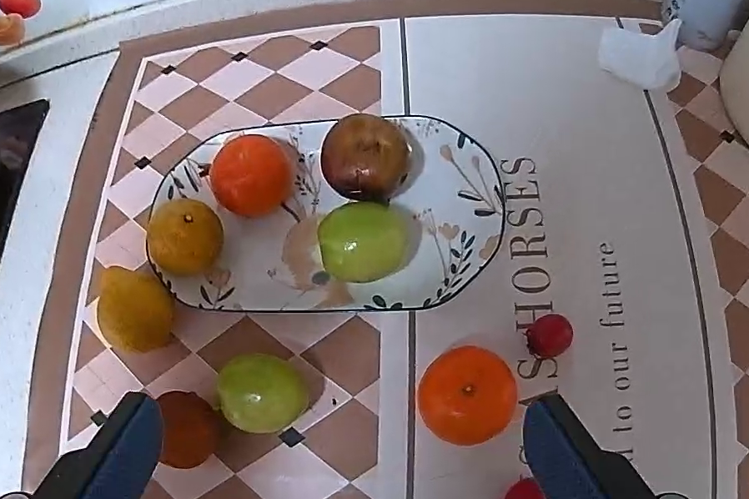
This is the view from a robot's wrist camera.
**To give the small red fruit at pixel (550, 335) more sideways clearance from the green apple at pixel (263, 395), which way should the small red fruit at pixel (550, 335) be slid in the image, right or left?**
Right

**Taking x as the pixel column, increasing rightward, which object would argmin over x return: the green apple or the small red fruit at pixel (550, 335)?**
The green apple

